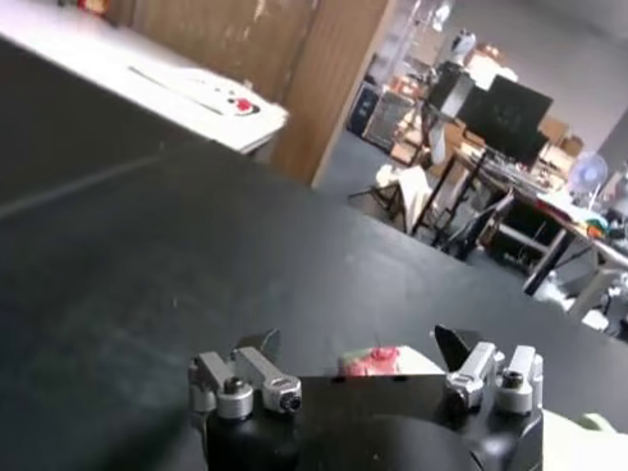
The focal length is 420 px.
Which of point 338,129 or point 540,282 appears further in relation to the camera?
point 540,282

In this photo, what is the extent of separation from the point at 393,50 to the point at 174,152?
737.2cm

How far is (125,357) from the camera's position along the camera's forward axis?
0.23 meters

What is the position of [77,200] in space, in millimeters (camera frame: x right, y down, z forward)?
(-188, -28, 347)

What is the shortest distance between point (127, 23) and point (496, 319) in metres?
1.33

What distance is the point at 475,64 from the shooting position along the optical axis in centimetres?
659.9

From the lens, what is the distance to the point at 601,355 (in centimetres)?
54.9

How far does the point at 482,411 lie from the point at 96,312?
8.52 inches

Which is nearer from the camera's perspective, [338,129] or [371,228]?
[371,228]

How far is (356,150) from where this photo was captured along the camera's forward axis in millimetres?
5412

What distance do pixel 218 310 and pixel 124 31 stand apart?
102.5 centimetres

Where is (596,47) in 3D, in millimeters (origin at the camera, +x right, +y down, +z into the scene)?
(4275, -2832, 6018)

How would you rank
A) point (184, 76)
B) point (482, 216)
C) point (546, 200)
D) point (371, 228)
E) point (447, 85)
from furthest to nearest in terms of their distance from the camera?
1. point (447, 85)
2. point (482, 216)
3. point (546, 200)
4. point (184, 76)
5. point (371, 228)

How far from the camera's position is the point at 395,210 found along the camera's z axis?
138.80 inches

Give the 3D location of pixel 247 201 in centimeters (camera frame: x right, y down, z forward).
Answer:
(-7.6, -3.9, 49.1)

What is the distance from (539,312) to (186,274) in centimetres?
50.5

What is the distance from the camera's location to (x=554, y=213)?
1814mm

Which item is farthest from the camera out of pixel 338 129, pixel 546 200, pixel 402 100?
pixel 402 100

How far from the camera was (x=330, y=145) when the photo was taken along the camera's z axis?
1.04 m

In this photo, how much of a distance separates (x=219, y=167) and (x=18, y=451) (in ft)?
1.36

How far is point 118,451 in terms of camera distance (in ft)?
0.62

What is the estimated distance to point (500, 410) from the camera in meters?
0.16
